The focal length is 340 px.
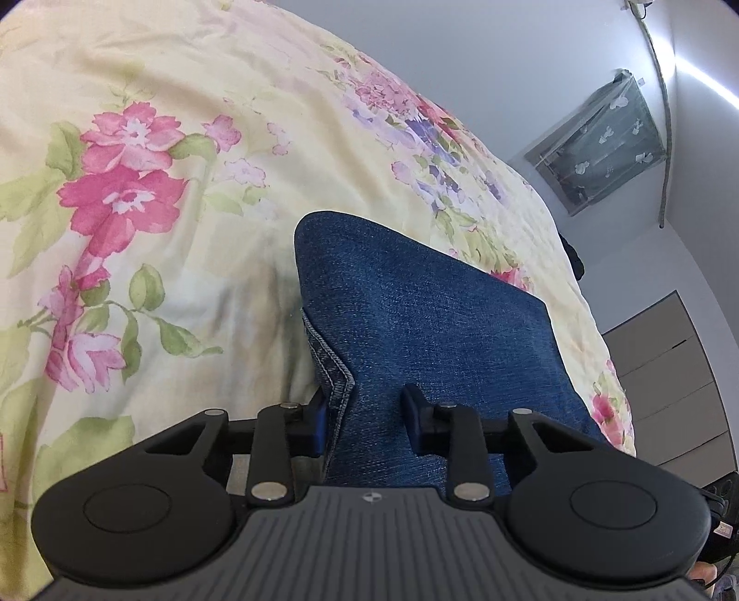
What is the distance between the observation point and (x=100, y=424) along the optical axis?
0.322 feet

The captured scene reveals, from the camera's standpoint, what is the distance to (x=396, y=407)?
0.469 ft

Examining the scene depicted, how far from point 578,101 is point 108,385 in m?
2.433

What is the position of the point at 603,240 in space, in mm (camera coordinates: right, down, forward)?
(2132, -625, 2550)

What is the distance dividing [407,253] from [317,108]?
0.709 ft

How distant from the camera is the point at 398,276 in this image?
0.186 metres

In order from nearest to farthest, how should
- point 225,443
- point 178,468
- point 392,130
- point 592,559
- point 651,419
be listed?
1. point 592,559
2. point 178,468
3. point 225,443
4. point 392,130
5. point 651,419

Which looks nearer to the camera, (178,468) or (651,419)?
(178,468)

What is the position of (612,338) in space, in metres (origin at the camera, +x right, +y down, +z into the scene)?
(2.155, 0.266, 2.487)

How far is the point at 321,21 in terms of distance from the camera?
1240mm

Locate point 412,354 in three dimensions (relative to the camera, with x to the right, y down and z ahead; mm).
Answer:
(21, 23, 166)

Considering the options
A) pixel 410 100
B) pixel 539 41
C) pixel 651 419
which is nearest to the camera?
pixel 410 100

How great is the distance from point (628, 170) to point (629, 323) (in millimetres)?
1316

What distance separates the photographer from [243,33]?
31.0 centimetres

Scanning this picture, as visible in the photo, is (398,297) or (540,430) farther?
(398,297)

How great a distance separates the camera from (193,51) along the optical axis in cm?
22.5

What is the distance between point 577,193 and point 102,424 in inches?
111.44

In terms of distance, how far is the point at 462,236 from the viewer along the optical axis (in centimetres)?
37.1

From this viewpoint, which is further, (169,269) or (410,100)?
(410,100)

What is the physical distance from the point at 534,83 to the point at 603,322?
215.9 centimetres

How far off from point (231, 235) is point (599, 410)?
0.578 meters

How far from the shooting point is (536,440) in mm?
76

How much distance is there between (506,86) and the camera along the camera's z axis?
5.088 ft
